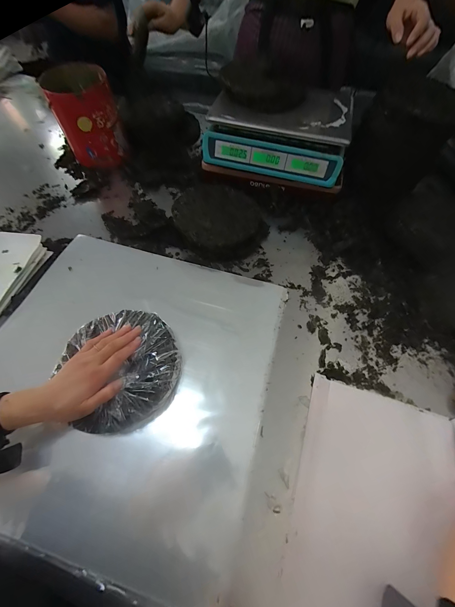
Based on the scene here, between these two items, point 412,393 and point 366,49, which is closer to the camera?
point 412,393

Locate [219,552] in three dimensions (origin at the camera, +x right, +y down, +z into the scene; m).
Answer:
(-0.010, 0.335, 0.335)

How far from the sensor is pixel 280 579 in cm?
32.0

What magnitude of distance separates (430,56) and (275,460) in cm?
123.2

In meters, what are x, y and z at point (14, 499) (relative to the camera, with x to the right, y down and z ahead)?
(-0.312, 0.288, 0.365)

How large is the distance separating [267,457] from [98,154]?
2.635 feet

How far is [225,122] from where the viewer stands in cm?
56.8

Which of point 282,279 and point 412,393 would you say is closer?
point 412,393

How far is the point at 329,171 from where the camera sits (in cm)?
57.0

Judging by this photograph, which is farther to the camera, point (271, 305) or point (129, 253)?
point (129, 253)

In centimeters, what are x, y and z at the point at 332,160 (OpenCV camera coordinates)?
(23.6, -31.9, 55.7)

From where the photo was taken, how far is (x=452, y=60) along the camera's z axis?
0.690 meters

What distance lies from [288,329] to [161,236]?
35.7 cm

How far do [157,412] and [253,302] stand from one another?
268mm

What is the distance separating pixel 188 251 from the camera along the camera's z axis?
1.914ft

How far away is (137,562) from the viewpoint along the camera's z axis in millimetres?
337

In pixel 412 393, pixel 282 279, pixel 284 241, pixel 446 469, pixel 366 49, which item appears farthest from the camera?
pixel 366 49

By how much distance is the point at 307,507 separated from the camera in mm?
354

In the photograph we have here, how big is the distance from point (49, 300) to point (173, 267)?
259mm

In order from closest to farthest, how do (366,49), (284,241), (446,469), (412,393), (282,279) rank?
(446,469), (412,393), (282,279), (284,241), (366,49)

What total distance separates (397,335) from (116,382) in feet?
1.701

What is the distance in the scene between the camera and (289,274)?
560 millimetres

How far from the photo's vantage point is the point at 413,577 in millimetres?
285
